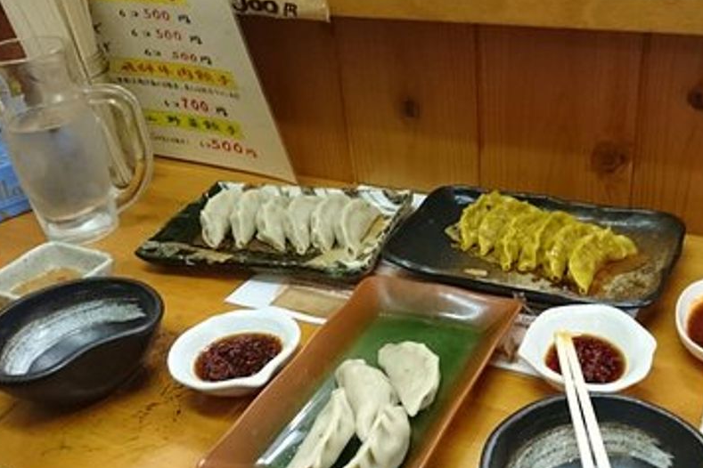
Is the black plate with yellow dumpling at (540, 247) more distant from the camera than 2000 millimetres? Reply YES or NO.
Answer:
NO
In this photo, does pixel (525, 428) lie less than 300 millimetres from the point the shot was taken from? Reply YES or NO.
Answer:
NO
the depth at the glass beer mug at (66, 137), in millimeters? Write numbers in words.
Answer:
seven hundred ninety-seven millimetres
What distance is the black serving tray at (535, 289) from the camera at, in millimeters? Write numbers in words.
Answer:
seven hundred three millimetres
How far does the black serving tray at (535, 289) sit from the glass beer mug at (66, 137), in millimeters? Write numbers in words.
Answer:
three hundred eighty-four millimetres
At what distance from the camera does pixel (349, 132) appear, in millimeters? Write numbers in words.
Answer:
eight hundred sixty-eight millimetres
Which is closer to where the photo was taken from, pixel (82, 418) or pixel (165, 41)?
Answer:
pixel (82, 418)
Now find how far the black plate with yellow dumpling at (540, 247) is from pixel (525, 428). (in millimeters) Write numbers in words.
Answer:
one hundred ninety-four millimetres
